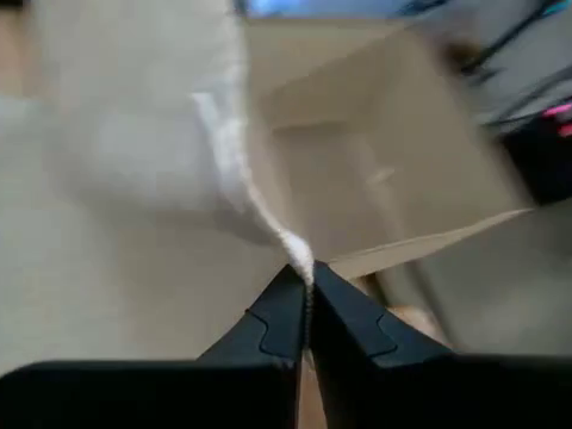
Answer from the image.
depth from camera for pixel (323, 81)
about 57.1cm
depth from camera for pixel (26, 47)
about 52.3cm
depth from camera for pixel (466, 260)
about 203.5cm
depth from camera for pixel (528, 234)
about 236.2cm
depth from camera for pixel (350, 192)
about 63.9cm
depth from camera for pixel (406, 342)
about 6.3cm
